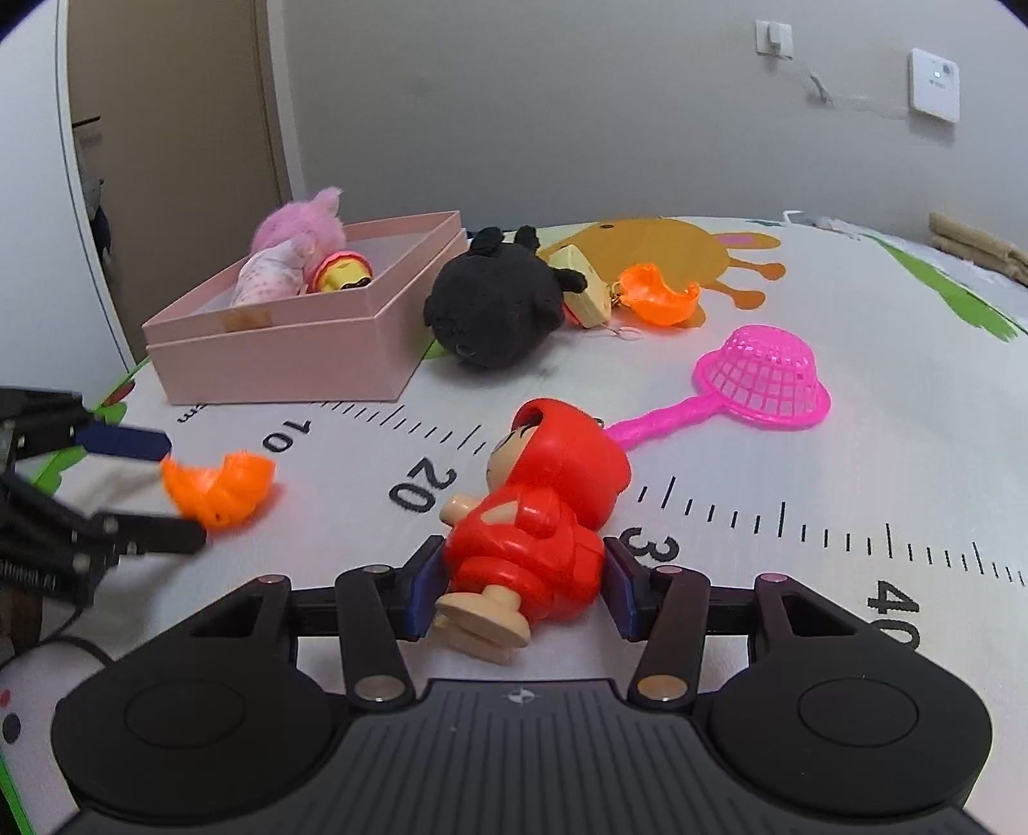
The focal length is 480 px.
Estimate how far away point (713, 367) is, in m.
0.246
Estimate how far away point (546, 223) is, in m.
1.206
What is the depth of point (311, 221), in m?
0.324
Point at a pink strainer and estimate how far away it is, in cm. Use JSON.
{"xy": [762, 378], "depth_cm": 22.3}
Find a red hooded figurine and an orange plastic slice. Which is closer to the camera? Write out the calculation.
Red hooded figurine: at (522, 555), depth ≈ 10.7 cm
Orange plastic slice: at (223, 497), depth ≈ 17.5 cm
Depths: 10.7 < 17.5
Closer to the camera: red hooded figurine
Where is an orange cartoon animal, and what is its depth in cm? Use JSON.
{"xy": [687, 253], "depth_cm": 38.0}
